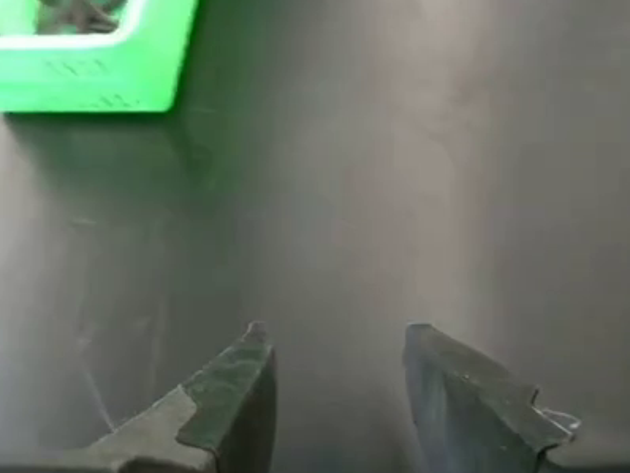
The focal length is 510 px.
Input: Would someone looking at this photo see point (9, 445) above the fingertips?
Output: no
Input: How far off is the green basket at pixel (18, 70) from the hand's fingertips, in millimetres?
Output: 158 mm
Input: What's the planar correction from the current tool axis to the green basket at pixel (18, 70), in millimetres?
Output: 110 mm left / 56 mm up
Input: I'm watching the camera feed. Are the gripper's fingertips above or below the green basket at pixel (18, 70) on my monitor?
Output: below
